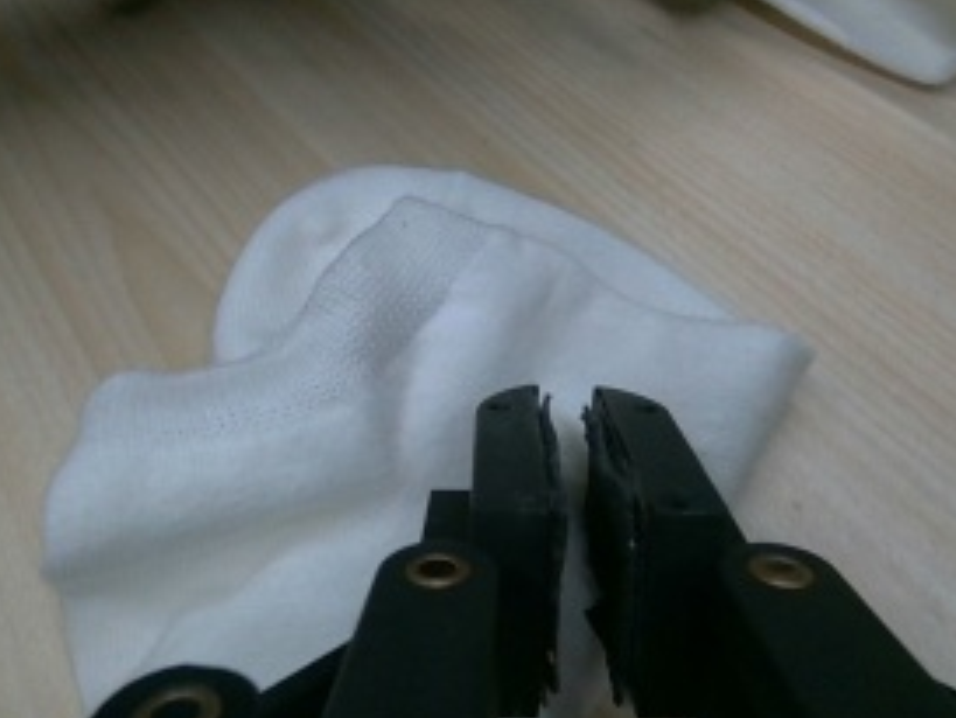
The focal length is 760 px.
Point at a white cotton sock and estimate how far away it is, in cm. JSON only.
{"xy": [425, 292], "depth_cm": 11.4}
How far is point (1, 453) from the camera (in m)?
0.13
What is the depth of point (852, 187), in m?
0.14
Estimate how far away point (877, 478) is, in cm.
11.5
